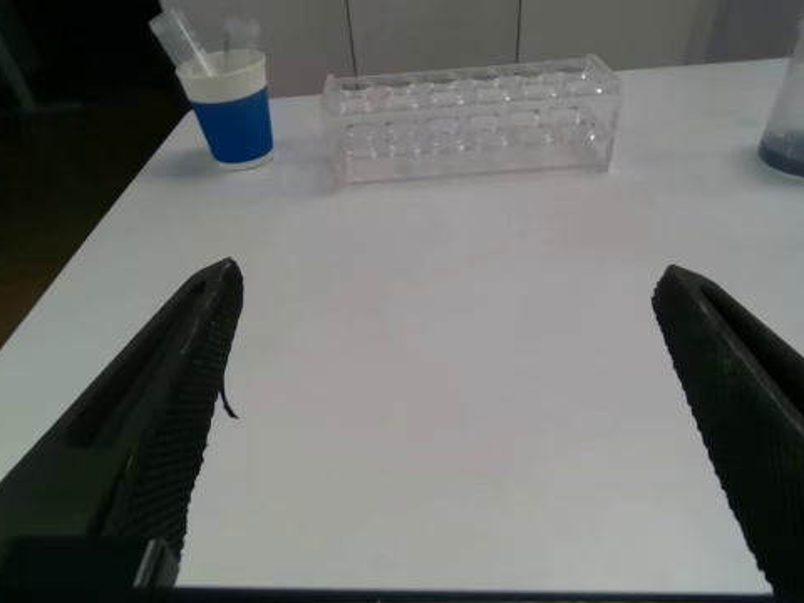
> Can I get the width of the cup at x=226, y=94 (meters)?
~0.065 m
